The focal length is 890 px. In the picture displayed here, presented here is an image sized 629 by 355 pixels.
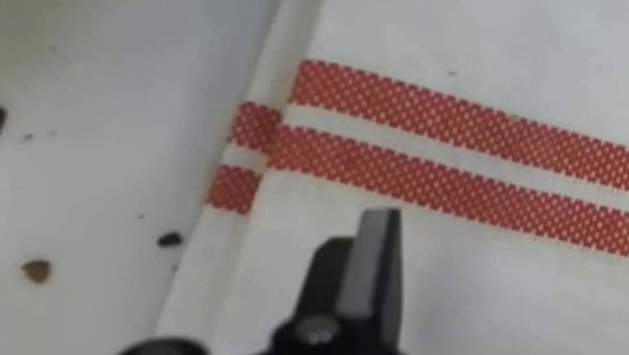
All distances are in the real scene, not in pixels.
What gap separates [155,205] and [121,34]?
38mm

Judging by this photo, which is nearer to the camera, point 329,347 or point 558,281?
point 329,347

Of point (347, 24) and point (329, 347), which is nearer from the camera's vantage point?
point (329, 347)

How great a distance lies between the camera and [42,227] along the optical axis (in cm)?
20.3

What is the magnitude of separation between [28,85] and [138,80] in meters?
0.022

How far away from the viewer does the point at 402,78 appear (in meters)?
0.188

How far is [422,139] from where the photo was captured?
18.7 centimetres

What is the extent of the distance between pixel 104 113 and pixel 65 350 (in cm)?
5.2

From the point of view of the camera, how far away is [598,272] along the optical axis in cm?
18.8

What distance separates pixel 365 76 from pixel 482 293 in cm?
5.3

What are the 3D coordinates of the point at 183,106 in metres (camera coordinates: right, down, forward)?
(-0.028, -0.016, 0.202)

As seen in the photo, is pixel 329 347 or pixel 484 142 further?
pixel 484 142

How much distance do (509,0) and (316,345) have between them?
0.099 metres

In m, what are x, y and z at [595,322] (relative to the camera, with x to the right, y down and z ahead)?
(0.062, 0.032, 0.190)

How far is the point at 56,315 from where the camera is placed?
8.09 inches

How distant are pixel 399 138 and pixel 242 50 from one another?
4.1 centimetres

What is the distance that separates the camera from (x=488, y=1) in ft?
0.606

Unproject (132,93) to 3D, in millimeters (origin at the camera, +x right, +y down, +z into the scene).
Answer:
(-38, -18, 201)

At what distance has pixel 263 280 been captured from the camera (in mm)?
198

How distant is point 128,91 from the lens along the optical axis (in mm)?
201

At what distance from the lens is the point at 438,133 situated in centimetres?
18.7
